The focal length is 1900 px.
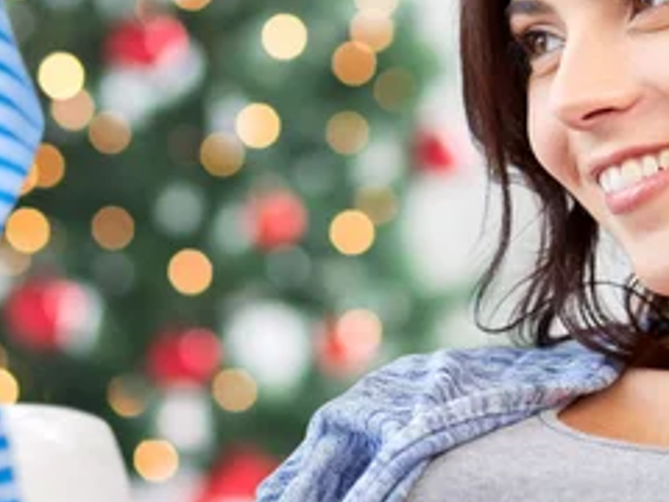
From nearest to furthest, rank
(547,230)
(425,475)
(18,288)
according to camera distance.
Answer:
(425,475) < (547,230) < (18,288)

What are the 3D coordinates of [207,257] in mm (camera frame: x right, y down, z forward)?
(-249, 14, 3728)

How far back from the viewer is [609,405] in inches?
62.3

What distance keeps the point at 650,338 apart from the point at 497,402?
0.64 ft

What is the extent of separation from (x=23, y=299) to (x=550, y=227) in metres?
2.02

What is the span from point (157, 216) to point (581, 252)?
2.00 m

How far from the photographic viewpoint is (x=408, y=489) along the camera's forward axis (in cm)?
148

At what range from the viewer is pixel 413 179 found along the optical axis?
3.81m

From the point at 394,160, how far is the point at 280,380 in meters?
0.60

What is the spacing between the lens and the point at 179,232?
3.73 meters

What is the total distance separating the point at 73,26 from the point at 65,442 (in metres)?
2.00

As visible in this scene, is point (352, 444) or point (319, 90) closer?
point (352, 444)

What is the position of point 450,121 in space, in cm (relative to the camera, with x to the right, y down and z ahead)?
(29, -32, 470)

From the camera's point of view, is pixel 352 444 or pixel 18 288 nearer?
pixel 352 444

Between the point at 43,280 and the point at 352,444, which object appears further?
the point at 43,280

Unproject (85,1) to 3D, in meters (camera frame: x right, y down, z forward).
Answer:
(-0.48, -0.48, 3.69)

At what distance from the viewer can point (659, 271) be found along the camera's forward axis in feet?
4.82

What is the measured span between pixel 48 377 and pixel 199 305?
0.32 m

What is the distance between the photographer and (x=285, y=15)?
3733mm

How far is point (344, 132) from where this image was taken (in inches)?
148

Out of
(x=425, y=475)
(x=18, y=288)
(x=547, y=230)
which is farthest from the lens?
(x=18, y=288)

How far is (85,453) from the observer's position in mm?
1794

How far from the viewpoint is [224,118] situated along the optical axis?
12.4 feet
